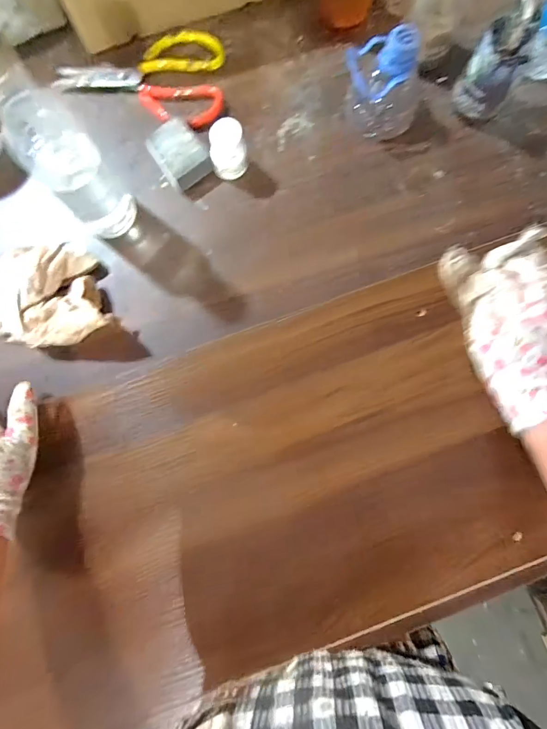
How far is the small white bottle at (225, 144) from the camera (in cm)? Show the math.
Endpoints: (221, 118), (235, 180)
Physical size ≈ 7.3 cm
Size in the image = sqrt((235 - 221)^2 + (180 - 118)^2) = 64 px
Focal length ≈ 360 px
Distance from the camera = focal length * physical size / size in the image = 360 * 7.3 / 64 = 41.1 cm
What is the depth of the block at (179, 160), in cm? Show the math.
Endpoints: (158, 127), (200, 182)
Physical size ≈ 8.1 cm
Size in the image = sqrt((200 - 158)^2 + (182 - 127)^2) = 69 px
Distance from the camera = focal length * physical size / size in the image = 360 * 8.1 / 69 = 42.3 cm
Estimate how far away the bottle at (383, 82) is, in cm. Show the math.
Endpoints: (393, 28), (393, 138)
Physical size ≈ 12.6 cm
Size in the image = 138 - 28 = 110 px
Distance from the camera = focal length * physical size / size in the image = 360 * 12.6 / 110 = 41.2 cm
